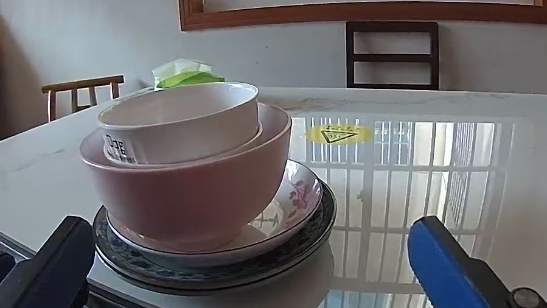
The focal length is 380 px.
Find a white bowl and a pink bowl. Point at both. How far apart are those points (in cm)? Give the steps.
White bowl: pixel (193, 121), depth ≈ 20.9 cm
Pink bowl: pixel (193, 206), depth ≈ 19.8 cm
Offset across the image ≈ 4.6 cm
Depth offset = 20.9 - 19.8 = 1.1 cm
Total distance = √(offset across the image² + depth offset²) = √(4.6² + 1.1²) = 4.7 cm
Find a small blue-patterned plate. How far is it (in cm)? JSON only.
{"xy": [163, 277], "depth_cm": 21.2}
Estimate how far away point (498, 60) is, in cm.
114.1
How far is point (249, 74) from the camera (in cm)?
149.3
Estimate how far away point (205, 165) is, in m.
0.190
